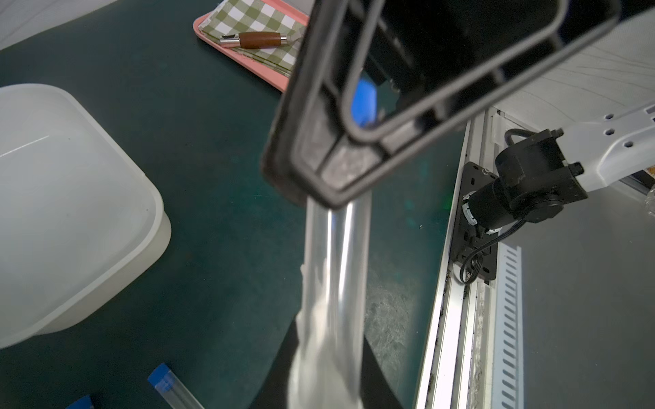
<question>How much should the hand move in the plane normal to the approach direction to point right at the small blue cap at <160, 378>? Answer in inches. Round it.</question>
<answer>6in left; 6in down</answer>
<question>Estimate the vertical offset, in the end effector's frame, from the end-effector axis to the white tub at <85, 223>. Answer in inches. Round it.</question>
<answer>2in down</answer>
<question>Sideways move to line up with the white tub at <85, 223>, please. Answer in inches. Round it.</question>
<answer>11in left</answer>
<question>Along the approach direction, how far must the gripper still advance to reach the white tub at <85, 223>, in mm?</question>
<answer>161mm</answer>
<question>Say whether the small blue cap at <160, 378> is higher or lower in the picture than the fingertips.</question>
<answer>lower</answer>
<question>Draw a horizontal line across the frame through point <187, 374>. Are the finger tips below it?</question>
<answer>no</answer>
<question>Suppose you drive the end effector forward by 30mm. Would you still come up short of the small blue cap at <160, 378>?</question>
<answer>yes</answer>
